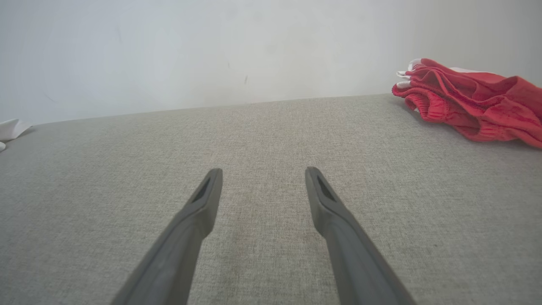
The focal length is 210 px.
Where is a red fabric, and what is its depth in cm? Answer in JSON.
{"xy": [488, 104], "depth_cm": 17.8}
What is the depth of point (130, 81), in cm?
50.4
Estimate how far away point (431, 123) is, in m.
0.227
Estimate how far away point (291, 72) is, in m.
0.464
